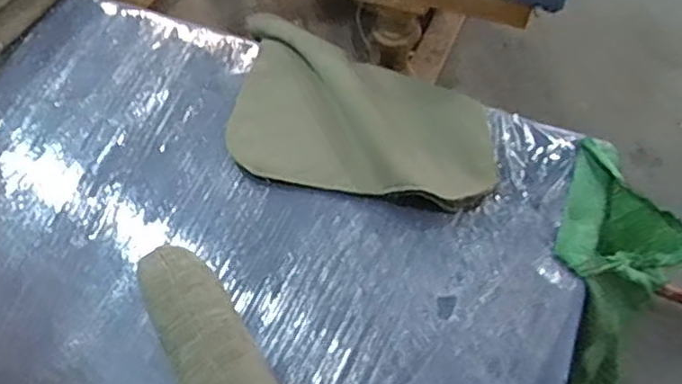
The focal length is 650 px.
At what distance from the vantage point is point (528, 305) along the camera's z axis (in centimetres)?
97.4

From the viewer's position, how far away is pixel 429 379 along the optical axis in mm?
898

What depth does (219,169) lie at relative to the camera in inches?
42.80

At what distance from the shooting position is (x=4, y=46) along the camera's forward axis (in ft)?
3.99

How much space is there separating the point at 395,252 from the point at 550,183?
0.920 ft

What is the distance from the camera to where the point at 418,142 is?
1.05 meters

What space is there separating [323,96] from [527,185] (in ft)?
1.21

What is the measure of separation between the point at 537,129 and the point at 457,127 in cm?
14.1

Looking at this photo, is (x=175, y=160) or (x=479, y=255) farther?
(x=175, y=160)

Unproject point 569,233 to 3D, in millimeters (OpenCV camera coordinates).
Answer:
(340, 60, 1019)

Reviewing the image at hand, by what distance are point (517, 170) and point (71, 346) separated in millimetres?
736

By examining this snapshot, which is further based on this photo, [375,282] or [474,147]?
[474,147]

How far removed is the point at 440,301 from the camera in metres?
0.95

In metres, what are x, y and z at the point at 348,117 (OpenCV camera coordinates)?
(0.012, -0.128, 1.100)

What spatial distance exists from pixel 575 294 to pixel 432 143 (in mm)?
304

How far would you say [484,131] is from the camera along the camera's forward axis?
1.12m

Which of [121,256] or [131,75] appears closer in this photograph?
[121,256]

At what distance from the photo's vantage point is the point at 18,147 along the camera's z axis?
1.14 m

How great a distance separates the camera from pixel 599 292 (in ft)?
3.28

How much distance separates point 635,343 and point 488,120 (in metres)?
0.71

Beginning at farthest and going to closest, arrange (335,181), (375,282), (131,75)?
1. (131,75)
2. (335,181)
3. (375,282)

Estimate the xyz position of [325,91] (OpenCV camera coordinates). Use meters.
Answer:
(-0.029, -0.179, 1.141)

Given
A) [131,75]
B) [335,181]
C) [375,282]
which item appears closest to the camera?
[375,282]
